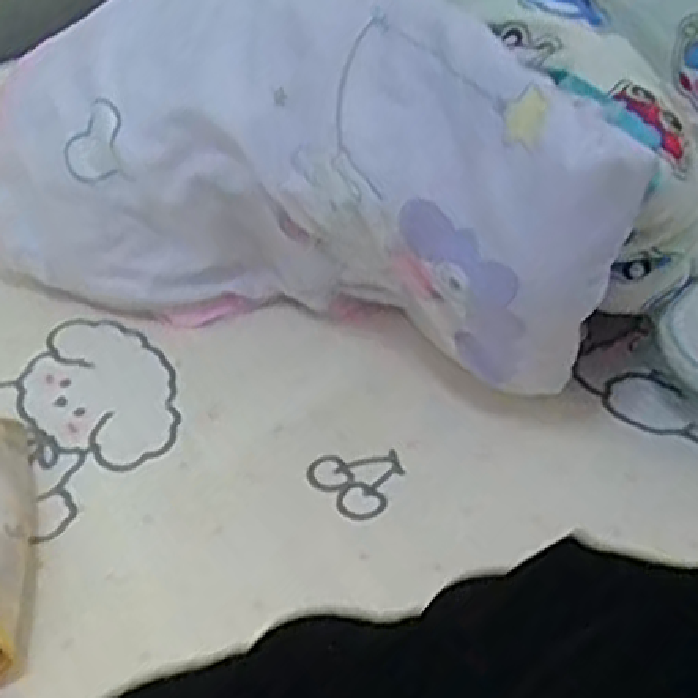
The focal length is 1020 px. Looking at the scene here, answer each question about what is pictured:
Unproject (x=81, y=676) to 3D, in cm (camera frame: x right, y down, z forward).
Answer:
(-15.6, 19.1, 59.2)

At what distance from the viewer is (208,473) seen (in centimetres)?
69.1

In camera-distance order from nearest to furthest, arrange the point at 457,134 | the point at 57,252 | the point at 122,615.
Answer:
the point at 457,134 → the point at 122,615 → the point at 57,252

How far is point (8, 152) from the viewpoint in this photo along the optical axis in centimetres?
75.5

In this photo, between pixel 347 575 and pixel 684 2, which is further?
pixel 684 2

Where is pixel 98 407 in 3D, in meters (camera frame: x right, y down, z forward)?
(-0.182, 0.042, 0.738)

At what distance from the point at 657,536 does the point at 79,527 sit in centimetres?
37.2

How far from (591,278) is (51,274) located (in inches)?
16.85

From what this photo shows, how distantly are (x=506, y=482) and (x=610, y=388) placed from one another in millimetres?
122

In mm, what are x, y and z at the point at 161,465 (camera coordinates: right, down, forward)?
(-128, 80, 695)

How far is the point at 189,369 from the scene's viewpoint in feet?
2.52

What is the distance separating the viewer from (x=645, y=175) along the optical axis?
1.743 ft

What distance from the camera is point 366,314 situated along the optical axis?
78.5 cm

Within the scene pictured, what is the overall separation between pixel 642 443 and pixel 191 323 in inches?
13.77

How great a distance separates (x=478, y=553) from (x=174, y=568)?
19.0cm

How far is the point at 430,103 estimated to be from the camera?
572 millimetres

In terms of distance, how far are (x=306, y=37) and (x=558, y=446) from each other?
0.31 metres

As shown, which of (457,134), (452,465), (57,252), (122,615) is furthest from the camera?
(57,252)

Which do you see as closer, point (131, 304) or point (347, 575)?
point (347, 575)

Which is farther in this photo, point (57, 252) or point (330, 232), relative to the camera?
point (57, 252)

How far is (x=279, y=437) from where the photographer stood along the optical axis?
28.27 inches

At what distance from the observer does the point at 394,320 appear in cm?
77.7

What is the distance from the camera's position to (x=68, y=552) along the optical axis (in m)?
0.66
